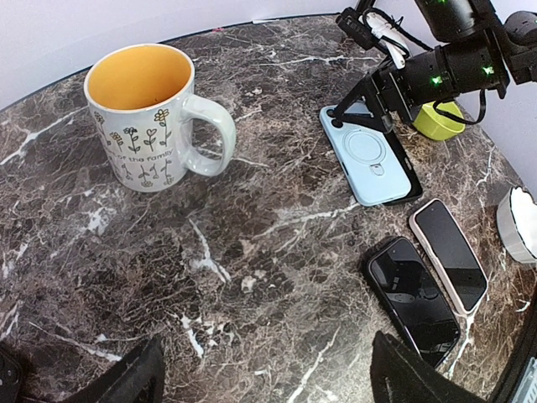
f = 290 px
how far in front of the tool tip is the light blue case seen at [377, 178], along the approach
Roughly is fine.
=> About 25 cm along the axis.
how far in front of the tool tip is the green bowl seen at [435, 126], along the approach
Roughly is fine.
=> About 33 cm along the axis.
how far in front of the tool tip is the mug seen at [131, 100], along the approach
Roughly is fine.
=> About 20 cm along the axis.
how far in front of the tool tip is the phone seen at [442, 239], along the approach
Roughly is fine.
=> About 20 cm along the axis.
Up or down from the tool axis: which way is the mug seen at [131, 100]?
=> To aim directly at the mug seen at [131, 100], the end effector must shift, in its own frame, up.
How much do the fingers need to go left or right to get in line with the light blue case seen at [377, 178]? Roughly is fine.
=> Best guess: 14 cm right.
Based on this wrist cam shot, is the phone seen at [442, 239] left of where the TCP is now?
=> no
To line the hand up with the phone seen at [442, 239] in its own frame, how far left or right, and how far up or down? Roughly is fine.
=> It's 22 cm right and 8 cm down in the gripper's frame.
